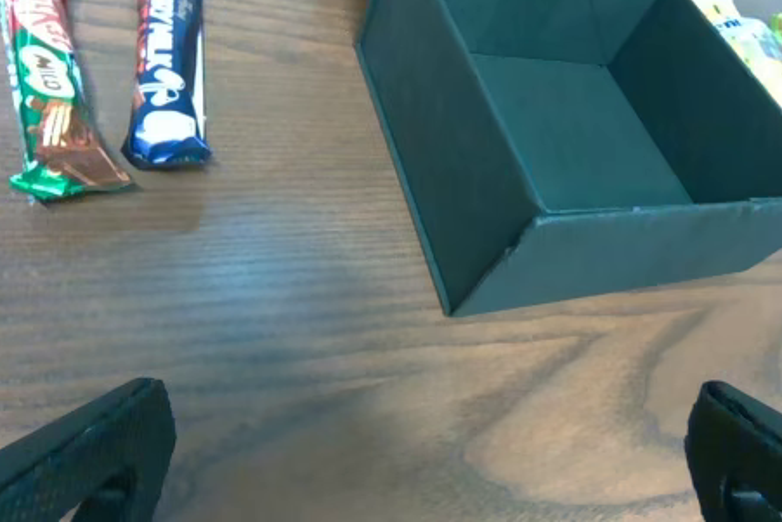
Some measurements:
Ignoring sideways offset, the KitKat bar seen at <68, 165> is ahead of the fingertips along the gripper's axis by 12.1 centimeters.
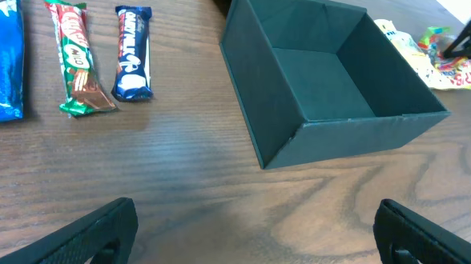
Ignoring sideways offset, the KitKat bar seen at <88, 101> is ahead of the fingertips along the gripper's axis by 12.1 centimeters.
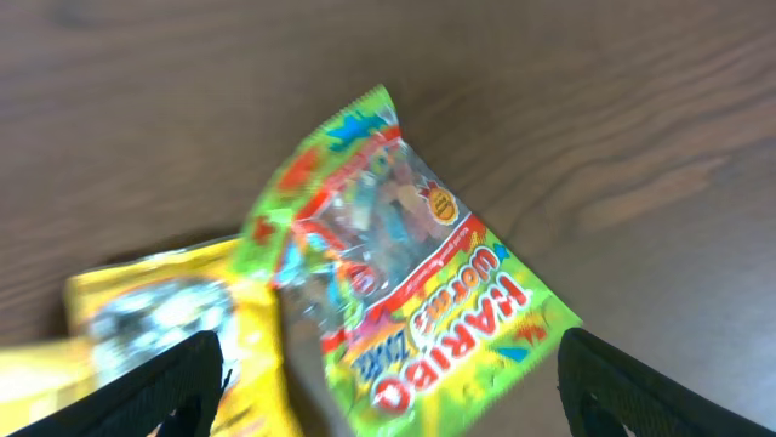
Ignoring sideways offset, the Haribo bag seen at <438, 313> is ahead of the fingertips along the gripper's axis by 10.8 centimeters.
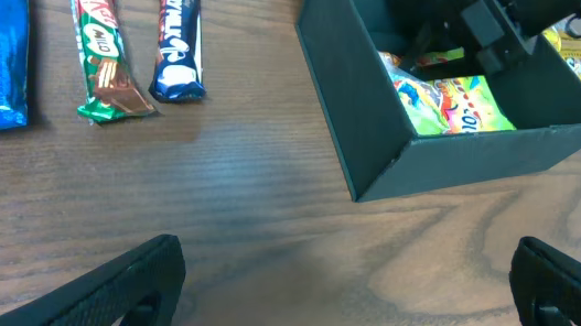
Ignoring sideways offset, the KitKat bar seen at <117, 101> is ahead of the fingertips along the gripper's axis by 12.1 centimeters.
